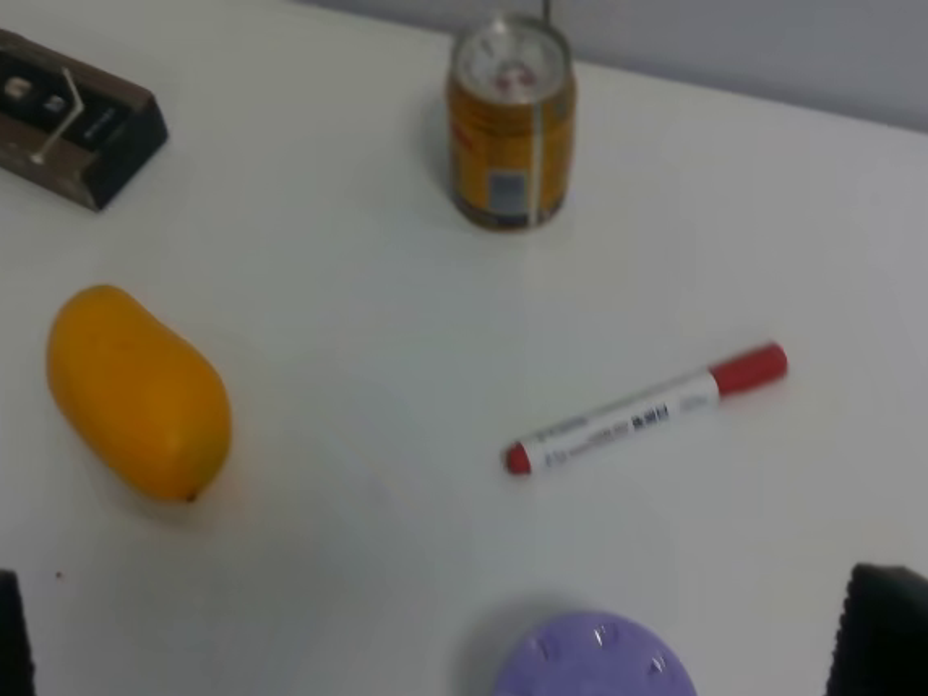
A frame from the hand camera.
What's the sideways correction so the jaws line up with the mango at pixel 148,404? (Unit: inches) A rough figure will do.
left 5 inches
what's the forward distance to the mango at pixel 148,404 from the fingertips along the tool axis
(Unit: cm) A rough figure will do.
28 centimeters
